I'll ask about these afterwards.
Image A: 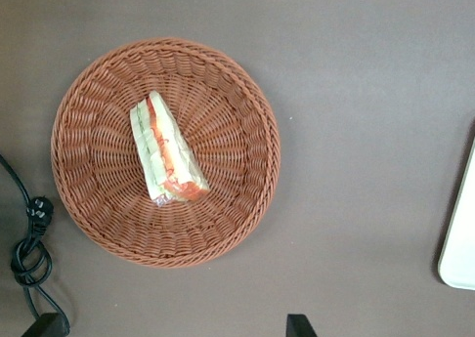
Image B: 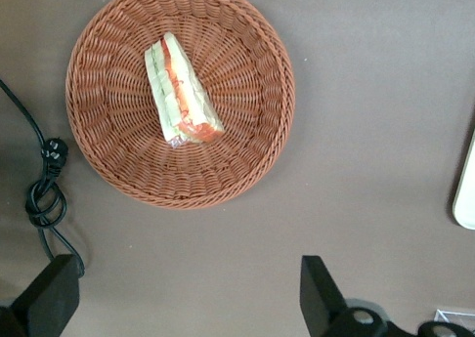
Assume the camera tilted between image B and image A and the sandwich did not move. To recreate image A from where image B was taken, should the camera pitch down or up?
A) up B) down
A) up
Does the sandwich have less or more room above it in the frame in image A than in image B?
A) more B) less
A) more
